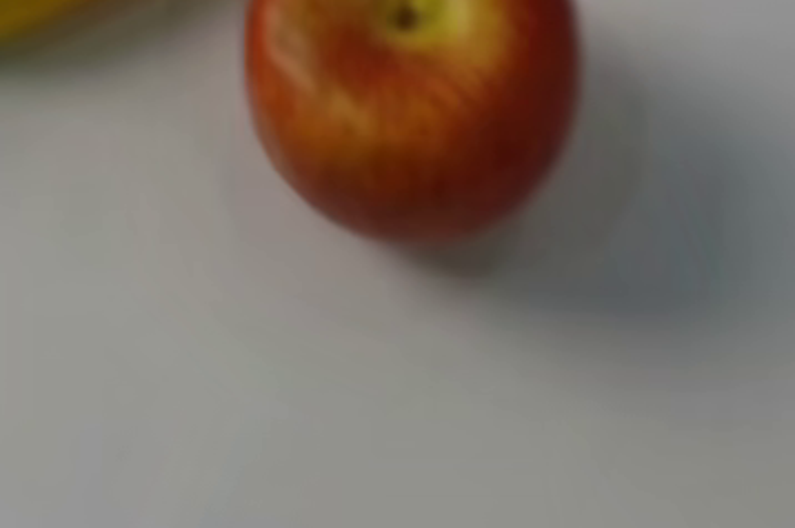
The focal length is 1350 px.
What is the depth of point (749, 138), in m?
0.365
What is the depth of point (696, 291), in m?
0.362
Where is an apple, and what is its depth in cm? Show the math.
Position in the image: (414, 34)
Endpoints: (247, 59), (578, 59)
Apparent span = 578 - 247 = 331 px
Physical span ≈ 7.4 cm
Depth = focal length · physical span / apparent span = 1350 · 7.4 / 331 = 30.2 cm
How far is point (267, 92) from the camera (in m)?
0.307
